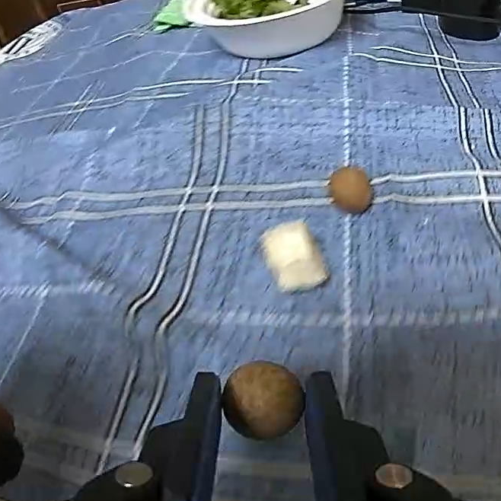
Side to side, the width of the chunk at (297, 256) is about 0.021 m.
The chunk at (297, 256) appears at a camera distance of 0.176 m.
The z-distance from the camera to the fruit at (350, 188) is 0.206 m.
